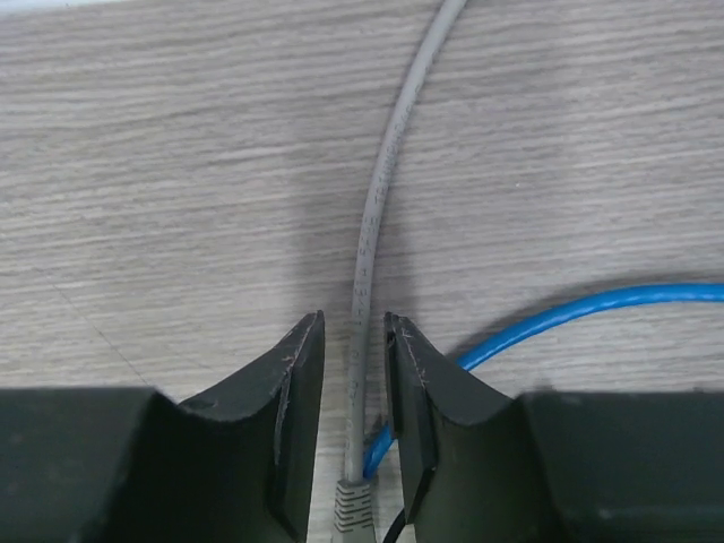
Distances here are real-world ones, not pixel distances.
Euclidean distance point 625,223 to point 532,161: 4 centimeters
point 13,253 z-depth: 16 centimeters
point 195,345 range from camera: 16 centimeters
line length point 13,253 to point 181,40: 10 centimeters
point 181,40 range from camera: 15 centimeters
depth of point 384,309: 15 centimeters
